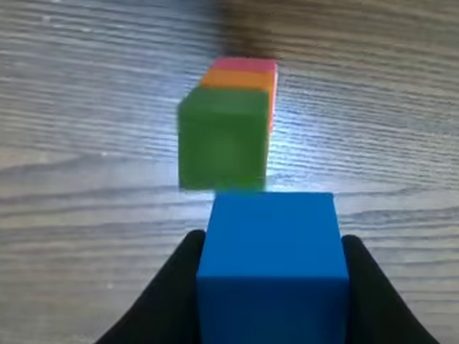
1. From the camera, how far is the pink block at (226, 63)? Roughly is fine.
Close to 0.19 m.
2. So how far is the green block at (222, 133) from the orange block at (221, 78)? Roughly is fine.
My estimate is 0.03 m.
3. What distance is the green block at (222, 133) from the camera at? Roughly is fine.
Close to 0.13 m.
